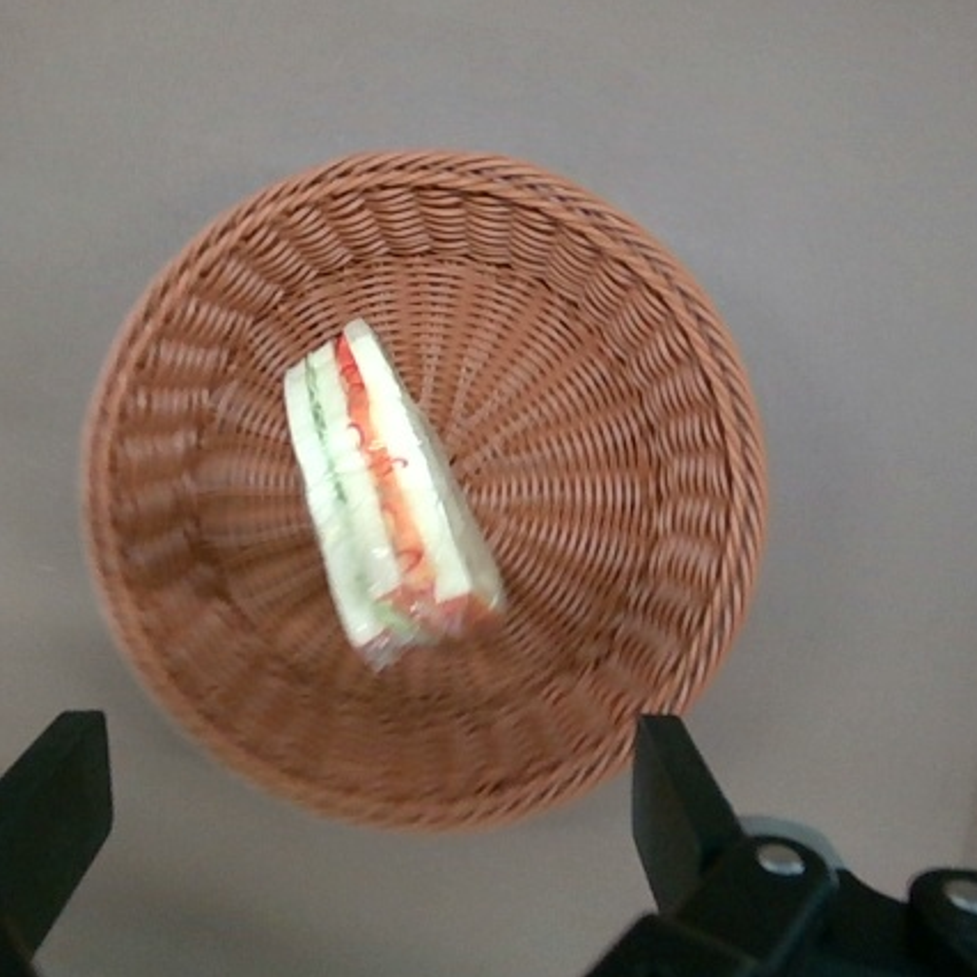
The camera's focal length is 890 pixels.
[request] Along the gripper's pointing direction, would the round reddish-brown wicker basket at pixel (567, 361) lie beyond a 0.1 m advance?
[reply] yes
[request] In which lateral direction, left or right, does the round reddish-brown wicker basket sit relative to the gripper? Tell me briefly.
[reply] Should be right.
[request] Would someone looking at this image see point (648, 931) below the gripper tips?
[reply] Yes.
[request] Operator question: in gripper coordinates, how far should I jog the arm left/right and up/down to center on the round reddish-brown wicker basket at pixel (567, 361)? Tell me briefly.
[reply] Shift 0.071 m to the right and 0.048 m up.
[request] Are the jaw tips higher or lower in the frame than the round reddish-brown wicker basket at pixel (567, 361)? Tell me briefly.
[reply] The jaw tips are lower in the frame.
